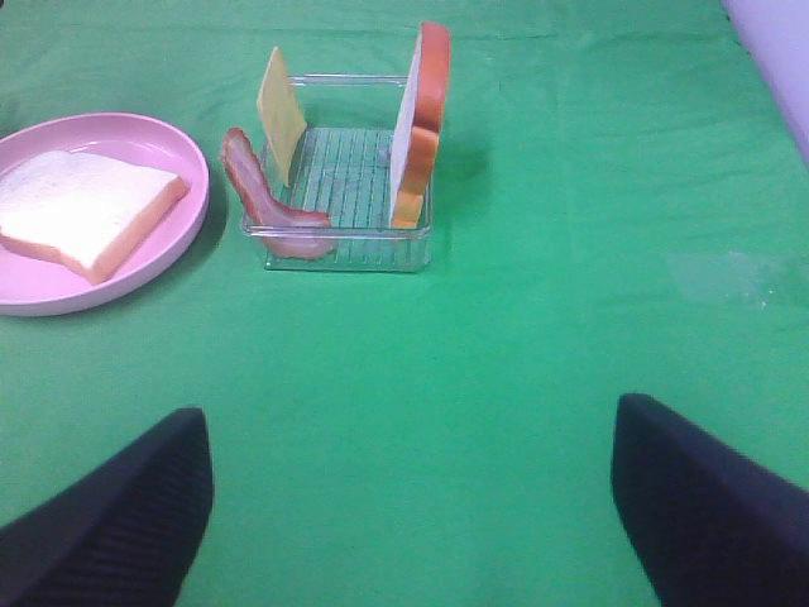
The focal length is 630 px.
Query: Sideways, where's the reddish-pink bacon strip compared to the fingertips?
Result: 9.1 cm to the left.
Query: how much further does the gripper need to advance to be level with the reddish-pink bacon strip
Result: Approximately 33.7 cm.
